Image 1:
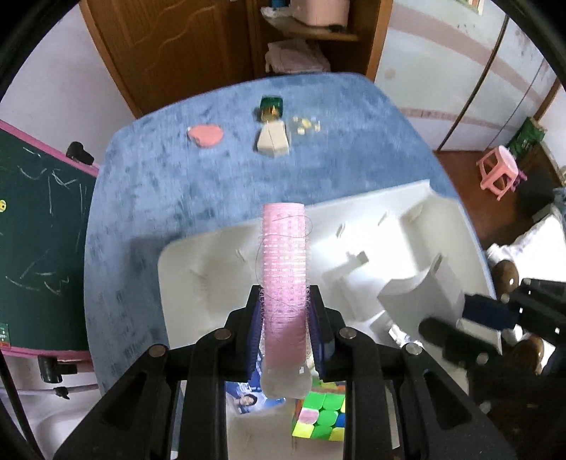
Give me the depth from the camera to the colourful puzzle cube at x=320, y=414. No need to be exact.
14 cm.
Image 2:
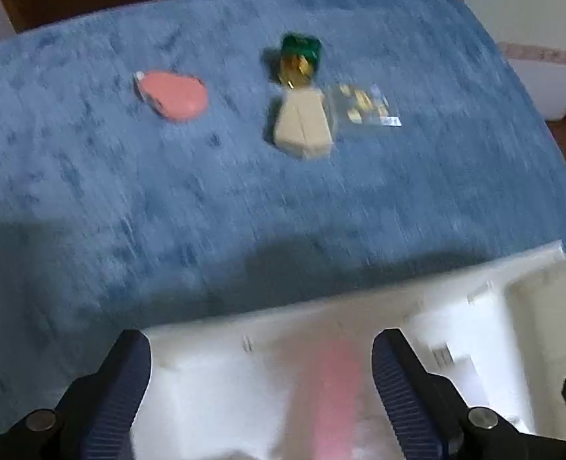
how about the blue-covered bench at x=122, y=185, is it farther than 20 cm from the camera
Yes.
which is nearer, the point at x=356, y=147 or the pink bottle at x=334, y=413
The pink bottle at x=334, y=413.
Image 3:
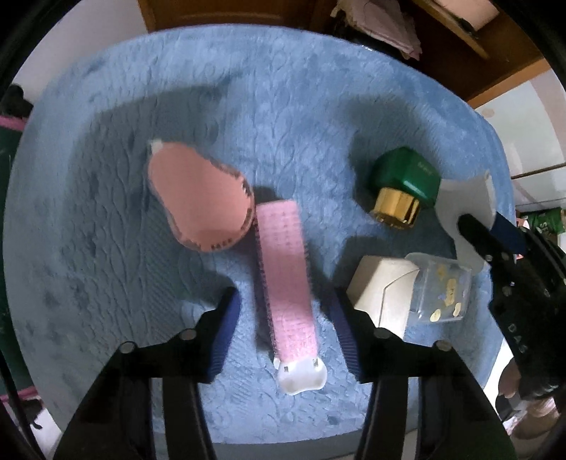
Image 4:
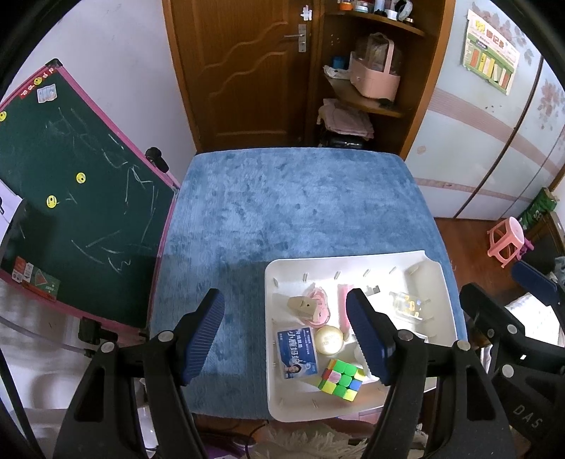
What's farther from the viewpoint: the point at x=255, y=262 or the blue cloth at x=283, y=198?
The blue cloth at x=283, y=198.
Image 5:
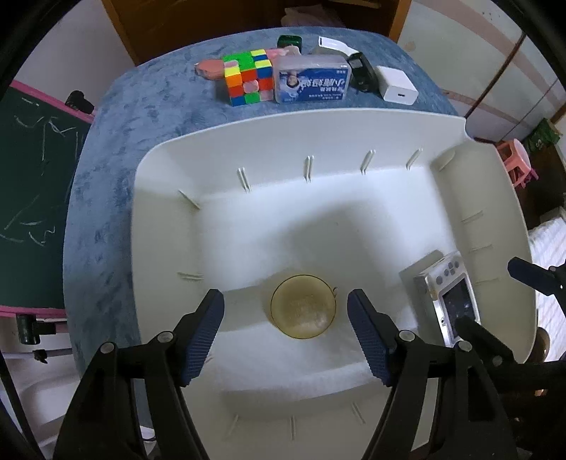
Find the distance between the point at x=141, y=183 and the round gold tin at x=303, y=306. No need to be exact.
15 cm.
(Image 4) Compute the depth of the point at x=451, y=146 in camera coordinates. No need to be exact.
77 cm.
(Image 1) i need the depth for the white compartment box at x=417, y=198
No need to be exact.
22 cm.
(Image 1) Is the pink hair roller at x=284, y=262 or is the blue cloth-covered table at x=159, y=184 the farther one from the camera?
The blue cloth-covered table.
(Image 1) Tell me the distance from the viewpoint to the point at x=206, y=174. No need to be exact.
30 cm.
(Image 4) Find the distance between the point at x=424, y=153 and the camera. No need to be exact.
84 cm.
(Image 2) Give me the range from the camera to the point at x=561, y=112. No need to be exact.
123 cm.
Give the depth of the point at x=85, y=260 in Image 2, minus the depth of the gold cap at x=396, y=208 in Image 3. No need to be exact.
18 cm.
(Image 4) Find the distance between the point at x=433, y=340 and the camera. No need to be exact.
30 cm.
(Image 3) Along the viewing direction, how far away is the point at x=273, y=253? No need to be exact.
10 cm.
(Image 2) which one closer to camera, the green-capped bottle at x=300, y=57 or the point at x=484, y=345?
The point at x=484, y=345.
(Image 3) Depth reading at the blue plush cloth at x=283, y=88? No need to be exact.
13 cm.
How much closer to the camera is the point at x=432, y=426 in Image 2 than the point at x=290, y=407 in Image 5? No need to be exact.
8 cm.
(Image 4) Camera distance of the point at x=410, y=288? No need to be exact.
38 cm.
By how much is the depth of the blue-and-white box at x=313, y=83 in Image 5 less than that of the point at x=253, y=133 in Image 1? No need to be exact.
13 cm.
